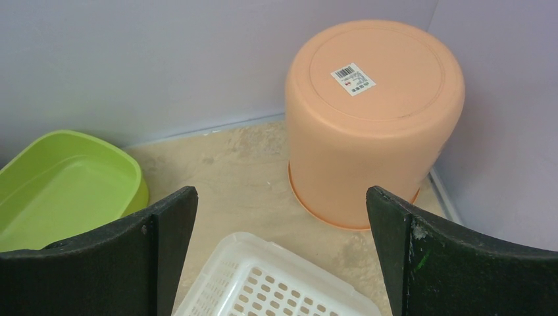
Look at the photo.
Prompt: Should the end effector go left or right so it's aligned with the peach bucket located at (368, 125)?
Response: right

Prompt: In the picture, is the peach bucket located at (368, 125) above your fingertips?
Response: yes

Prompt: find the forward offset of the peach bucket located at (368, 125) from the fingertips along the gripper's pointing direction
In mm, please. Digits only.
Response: 128

